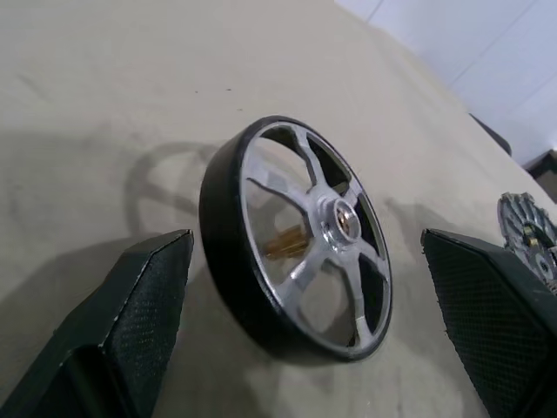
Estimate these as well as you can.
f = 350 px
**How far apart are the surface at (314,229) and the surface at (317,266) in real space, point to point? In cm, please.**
About 1.2 centimetres

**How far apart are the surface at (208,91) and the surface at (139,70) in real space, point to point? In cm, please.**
About 3.4 centimetres

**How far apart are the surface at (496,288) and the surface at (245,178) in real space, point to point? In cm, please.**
About 6.4 centimetres

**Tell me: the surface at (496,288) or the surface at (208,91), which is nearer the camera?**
The surface at (496,288)

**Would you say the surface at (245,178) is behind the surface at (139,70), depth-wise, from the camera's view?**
No

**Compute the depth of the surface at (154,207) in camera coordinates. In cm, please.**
About 11.5 centimetres

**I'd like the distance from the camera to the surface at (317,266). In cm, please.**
About 10.2 centimetres

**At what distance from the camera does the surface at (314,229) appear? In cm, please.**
About 10.7 centimetres

